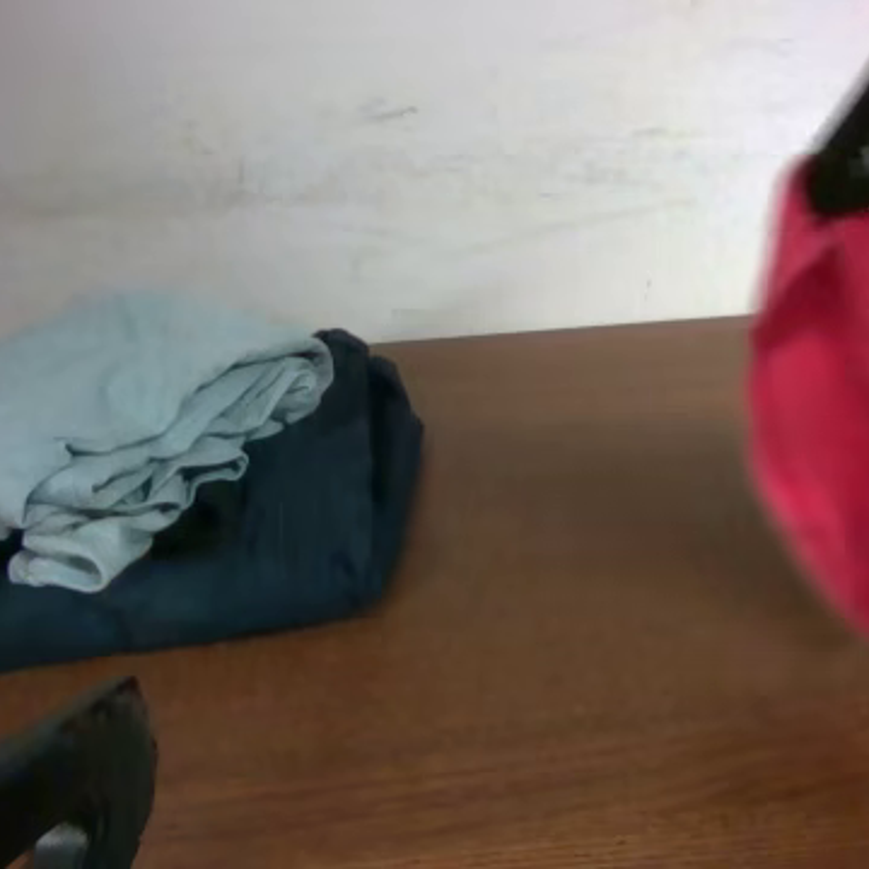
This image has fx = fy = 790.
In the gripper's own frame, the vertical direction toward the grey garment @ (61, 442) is down.
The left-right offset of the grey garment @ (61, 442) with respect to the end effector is 20 centimetres to the left.
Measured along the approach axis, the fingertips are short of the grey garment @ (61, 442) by 21 centimetres.
